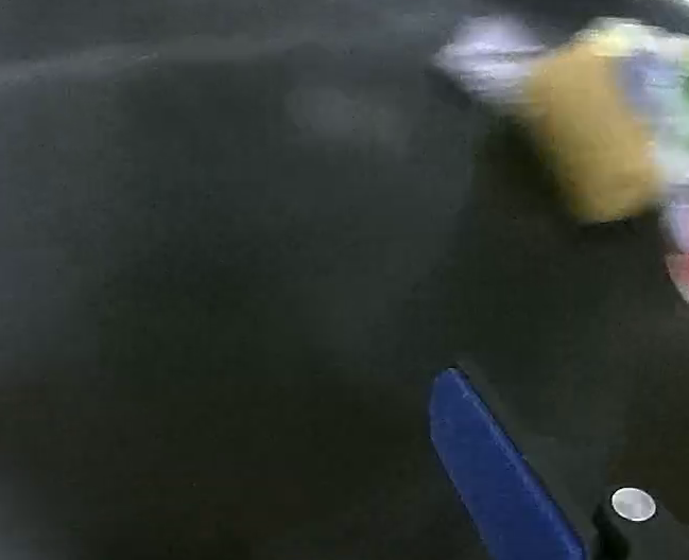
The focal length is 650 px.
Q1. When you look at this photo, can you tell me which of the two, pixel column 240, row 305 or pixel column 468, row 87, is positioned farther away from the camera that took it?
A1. pixel column 468, row 87

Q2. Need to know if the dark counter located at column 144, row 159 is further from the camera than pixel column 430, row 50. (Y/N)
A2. N

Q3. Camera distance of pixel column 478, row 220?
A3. 359 mm

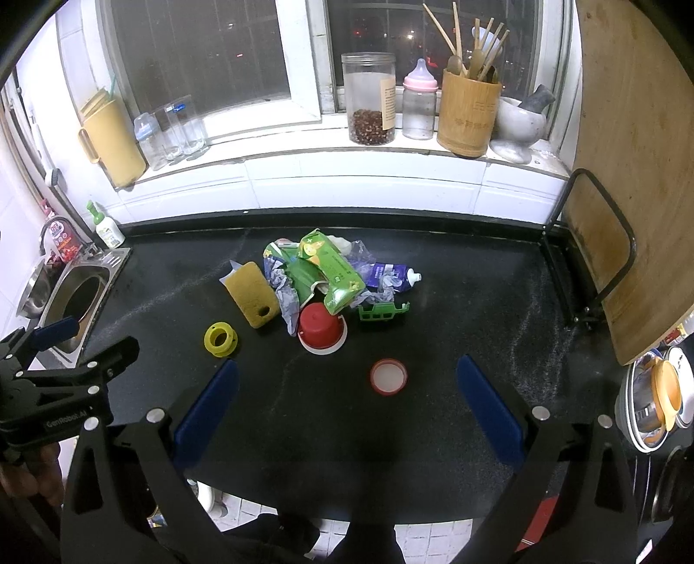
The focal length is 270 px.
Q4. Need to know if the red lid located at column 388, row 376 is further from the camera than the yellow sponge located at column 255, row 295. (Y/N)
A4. N

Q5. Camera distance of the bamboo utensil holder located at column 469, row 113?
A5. 315 mm

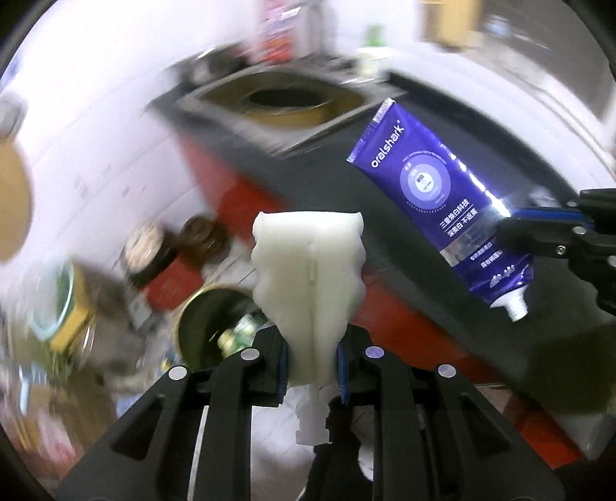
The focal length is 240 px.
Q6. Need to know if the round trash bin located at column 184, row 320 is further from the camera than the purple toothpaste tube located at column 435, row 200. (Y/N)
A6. Y

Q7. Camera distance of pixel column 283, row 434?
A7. 720 mm

